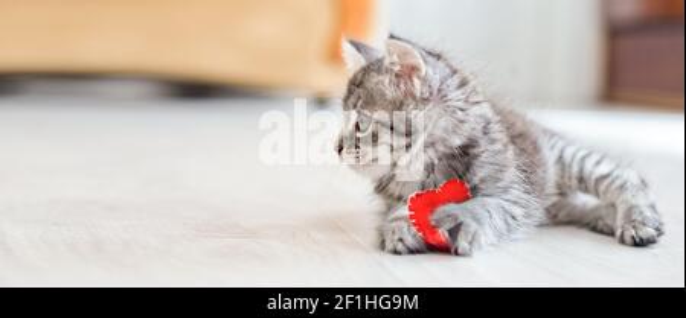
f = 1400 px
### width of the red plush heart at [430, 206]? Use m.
0.050 m.

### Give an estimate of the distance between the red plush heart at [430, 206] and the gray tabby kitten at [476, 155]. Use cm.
5.7 cm.

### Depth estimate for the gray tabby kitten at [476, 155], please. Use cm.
109.2 cm.

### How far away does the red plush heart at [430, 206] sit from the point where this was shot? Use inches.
42.2 in.

